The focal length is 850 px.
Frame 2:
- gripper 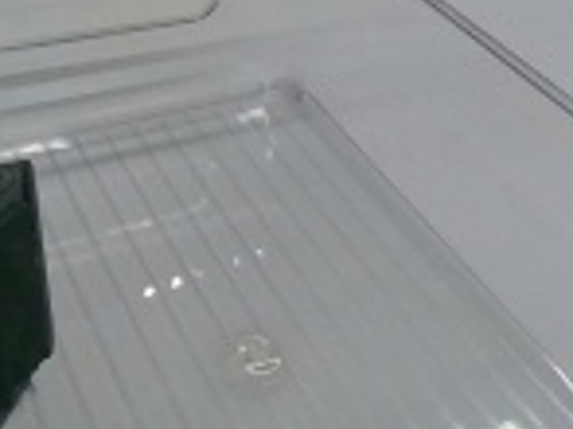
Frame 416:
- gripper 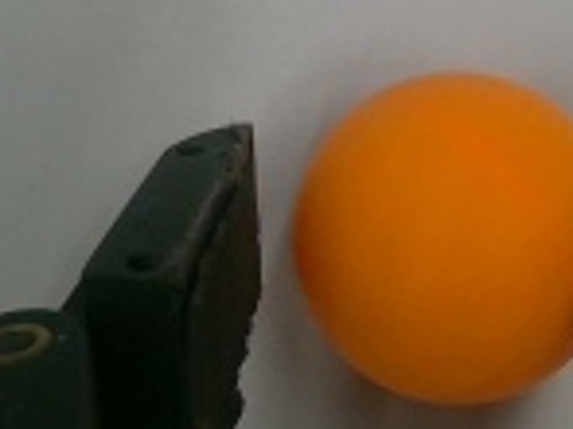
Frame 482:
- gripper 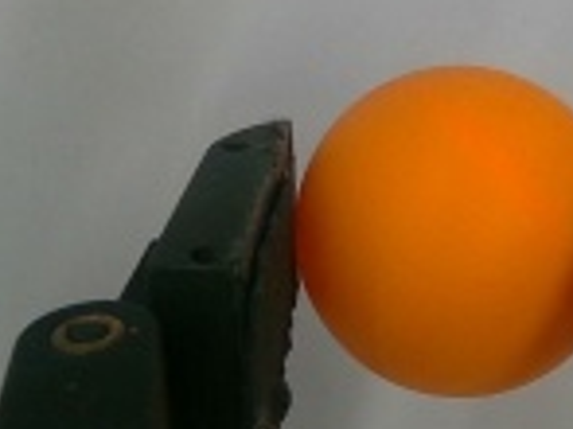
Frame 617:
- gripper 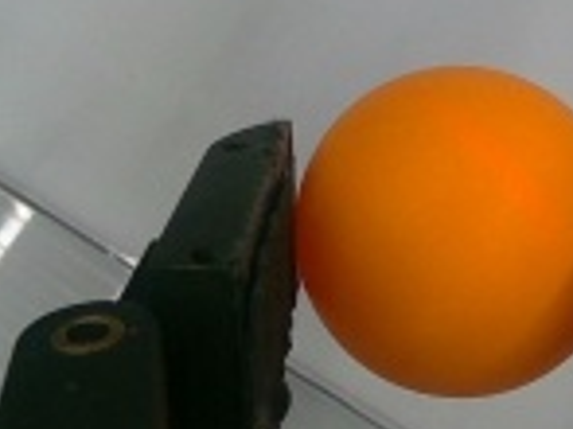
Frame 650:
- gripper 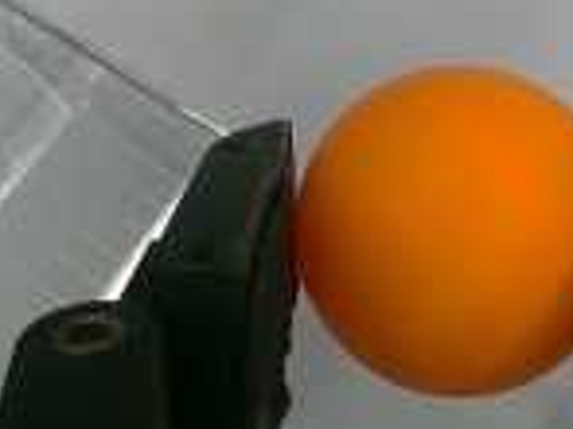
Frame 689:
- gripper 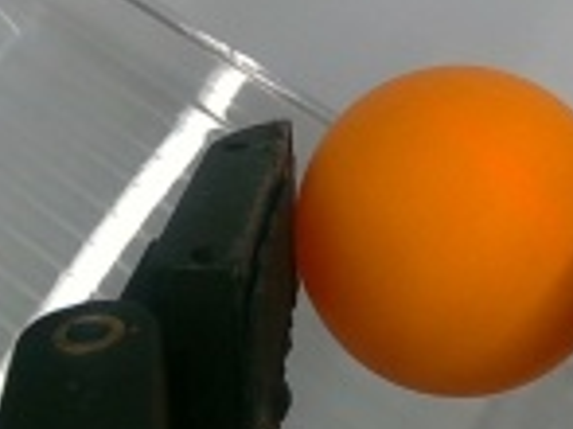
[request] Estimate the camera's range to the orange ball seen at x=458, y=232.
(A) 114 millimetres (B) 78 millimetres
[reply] B
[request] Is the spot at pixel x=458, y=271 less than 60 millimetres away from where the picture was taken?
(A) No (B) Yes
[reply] A
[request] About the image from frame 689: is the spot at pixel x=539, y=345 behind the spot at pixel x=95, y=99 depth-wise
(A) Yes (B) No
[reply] B
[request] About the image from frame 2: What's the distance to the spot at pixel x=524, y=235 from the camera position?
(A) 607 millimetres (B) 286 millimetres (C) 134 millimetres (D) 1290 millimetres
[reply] B
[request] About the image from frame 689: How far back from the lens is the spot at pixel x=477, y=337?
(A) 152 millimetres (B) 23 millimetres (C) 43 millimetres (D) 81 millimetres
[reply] D
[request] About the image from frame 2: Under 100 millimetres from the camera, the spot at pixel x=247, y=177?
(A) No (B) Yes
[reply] A
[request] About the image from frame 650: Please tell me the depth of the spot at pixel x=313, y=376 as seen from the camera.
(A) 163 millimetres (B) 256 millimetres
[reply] B
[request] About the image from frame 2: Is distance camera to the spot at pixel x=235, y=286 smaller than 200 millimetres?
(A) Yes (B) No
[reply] B
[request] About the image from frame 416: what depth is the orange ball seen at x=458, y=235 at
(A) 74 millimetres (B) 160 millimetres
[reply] A
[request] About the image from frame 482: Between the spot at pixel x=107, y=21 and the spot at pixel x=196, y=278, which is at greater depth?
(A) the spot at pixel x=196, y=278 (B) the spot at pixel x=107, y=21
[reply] B
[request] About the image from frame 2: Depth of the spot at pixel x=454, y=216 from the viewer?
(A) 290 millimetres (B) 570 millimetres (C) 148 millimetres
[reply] A
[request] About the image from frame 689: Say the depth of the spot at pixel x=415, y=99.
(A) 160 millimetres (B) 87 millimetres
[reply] B
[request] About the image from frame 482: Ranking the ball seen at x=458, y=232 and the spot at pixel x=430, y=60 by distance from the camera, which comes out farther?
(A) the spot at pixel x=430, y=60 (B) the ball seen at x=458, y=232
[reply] A
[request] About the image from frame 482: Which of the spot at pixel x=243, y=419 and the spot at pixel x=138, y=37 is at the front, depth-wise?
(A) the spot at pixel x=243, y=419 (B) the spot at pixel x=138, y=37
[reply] A
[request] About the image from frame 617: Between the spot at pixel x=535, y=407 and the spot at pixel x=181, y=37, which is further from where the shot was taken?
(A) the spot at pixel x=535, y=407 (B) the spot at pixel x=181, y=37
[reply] B
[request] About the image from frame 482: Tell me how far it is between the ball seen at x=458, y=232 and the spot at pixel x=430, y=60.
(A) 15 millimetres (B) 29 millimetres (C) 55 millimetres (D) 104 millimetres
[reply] D
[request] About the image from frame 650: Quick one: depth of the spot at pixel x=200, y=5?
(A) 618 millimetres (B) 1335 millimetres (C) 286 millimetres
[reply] C
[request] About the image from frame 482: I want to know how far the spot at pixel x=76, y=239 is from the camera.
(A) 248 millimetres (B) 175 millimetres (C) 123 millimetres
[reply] B
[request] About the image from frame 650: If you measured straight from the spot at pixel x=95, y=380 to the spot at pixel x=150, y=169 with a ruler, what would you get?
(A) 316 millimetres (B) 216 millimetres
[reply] B
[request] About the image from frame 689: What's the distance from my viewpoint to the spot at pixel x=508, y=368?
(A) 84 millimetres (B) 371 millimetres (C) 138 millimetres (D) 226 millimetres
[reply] A
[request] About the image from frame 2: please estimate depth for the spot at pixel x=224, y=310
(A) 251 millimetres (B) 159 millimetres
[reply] A
